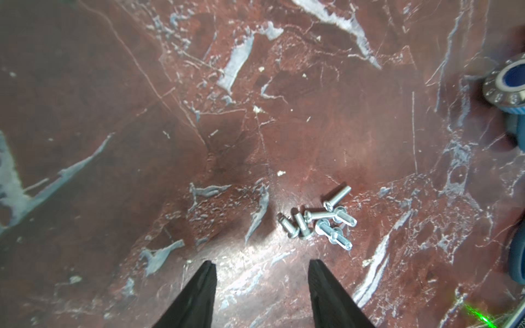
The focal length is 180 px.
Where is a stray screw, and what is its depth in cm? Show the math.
Location: (307, 233)
Edge pixels: (301, 214), (307, 238)
Apparent size = √((307 - 301)² + (238 - 214)²) = 25 px
Physical size ≈ 1.6 cm
Distance from the camera = focal length · physical size / apparent size = 180 · 1.6 / 25 = 11.5 cm
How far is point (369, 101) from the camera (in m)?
0.130
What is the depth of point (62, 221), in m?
0.092
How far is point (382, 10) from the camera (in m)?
0.126
